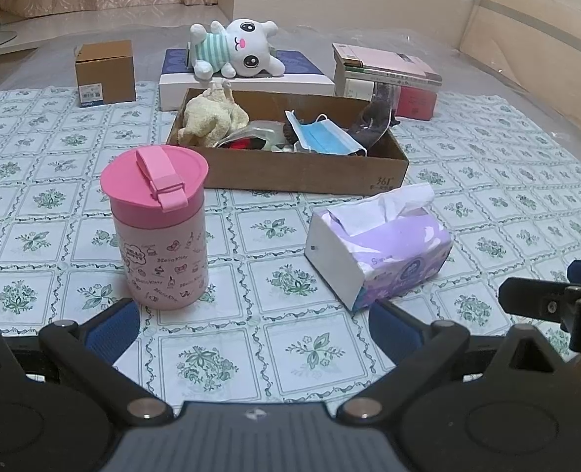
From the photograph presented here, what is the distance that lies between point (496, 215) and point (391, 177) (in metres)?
0.20

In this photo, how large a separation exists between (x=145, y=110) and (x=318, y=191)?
1.291ft

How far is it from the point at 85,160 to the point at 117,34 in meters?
0.91

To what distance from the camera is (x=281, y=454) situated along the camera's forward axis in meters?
0.05

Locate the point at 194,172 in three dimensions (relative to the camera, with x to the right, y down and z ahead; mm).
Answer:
(-79, -53, 296)

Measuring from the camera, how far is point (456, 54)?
1545 millimetres

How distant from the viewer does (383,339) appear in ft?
0.42

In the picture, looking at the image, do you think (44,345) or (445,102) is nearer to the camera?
(44,345)

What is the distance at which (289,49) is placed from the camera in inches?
42.21

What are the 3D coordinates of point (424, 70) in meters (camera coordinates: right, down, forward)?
(0.321, -0.378, 0.759)

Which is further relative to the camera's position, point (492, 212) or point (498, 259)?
point (492, 212)

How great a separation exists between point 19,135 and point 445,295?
73.6 centimetres

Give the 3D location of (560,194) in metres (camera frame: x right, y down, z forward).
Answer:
(0.606, -0.080, 0.657)

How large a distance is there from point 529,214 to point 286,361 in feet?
1.69

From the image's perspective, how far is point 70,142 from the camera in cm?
53.1

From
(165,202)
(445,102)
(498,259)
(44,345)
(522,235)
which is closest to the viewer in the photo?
(44,345)

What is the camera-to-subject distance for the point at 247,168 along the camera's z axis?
47.7 centimetres

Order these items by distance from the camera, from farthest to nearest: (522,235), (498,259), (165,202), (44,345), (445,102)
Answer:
(445,102) → (522,235) → (498,259) → (165,202) → (44,345)

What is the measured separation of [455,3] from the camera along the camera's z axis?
4.842 ft

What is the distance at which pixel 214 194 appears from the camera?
1.595 feet

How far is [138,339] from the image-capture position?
313 millimetres

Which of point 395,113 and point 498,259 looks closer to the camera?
point 498,259

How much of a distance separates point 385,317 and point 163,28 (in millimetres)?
1428
